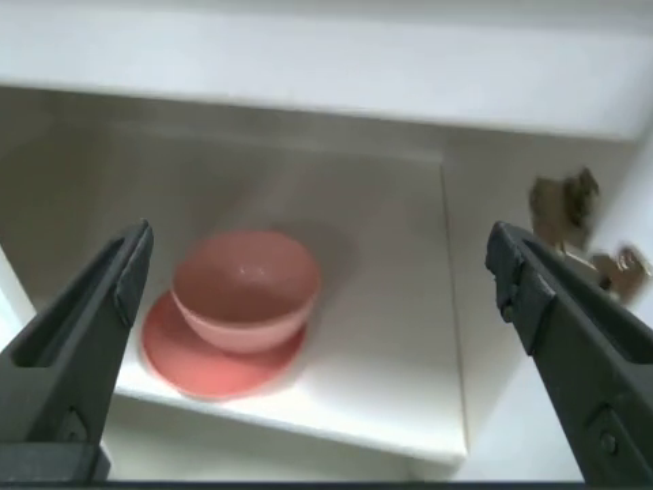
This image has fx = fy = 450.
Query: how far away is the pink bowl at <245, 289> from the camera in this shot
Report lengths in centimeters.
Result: 46.1 centimeters
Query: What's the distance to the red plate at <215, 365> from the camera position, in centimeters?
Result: 39.6 centimeters
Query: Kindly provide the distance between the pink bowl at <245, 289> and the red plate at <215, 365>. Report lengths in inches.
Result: 3.6 inches
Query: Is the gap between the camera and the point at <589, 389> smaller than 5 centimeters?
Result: no
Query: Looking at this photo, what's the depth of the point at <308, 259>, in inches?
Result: 17.3 inches
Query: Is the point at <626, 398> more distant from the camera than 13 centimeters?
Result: no
